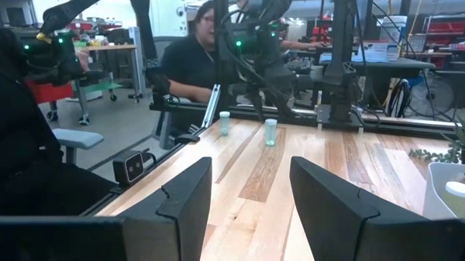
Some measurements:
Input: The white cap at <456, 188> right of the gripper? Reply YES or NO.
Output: YES
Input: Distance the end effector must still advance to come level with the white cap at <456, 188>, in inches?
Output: 6.7 in
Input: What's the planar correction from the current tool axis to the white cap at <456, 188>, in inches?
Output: 11.0 in right, 5.2 in down
